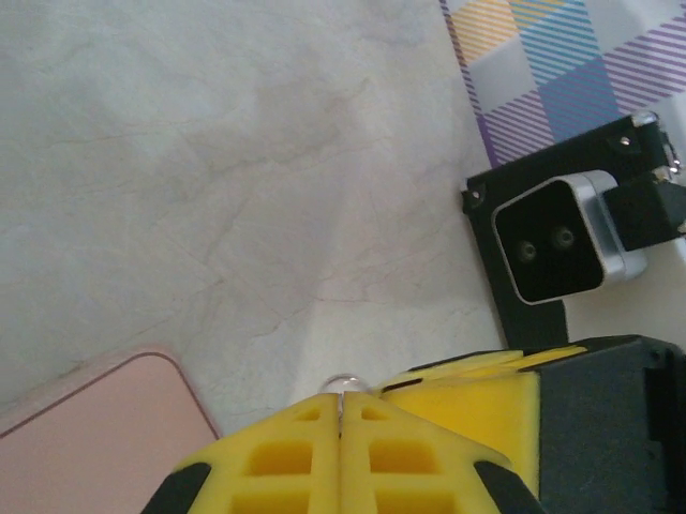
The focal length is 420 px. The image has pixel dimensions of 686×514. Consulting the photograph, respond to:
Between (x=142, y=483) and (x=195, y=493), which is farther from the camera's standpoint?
(x=142, y=483)

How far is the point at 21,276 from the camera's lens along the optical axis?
217 millimetres

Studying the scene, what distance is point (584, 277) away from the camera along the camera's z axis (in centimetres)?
15.4

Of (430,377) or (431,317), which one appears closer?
(430,377)

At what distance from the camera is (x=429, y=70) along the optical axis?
568 millimetres

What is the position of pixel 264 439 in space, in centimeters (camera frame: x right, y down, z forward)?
(-1.2, 3.0, 7.0)

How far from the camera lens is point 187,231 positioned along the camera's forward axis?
284 mm

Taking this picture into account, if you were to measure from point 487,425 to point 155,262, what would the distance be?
229 millimetres

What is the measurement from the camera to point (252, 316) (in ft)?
0.996

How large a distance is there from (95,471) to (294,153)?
0.279 m

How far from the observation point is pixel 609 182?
14.7 centimetres

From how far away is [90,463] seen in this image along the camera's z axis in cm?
14.9

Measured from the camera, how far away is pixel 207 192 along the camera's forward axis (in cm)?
30.1

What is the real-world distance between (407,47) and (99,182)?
1.437 ft

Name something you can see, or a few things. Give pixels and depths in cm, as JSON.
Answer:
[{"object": "key", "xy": [343, 383], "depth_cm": 34.7}]

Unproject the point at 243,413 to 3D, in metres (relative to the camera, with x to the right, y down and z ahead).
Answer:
(-0.063, 0.105, 0.282)

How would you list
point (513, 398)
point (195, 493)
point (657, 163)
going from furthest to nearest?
point (657, 163) > point (513, 398) > point (195, 493)

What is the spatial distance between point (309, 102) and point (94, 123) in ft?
0.638
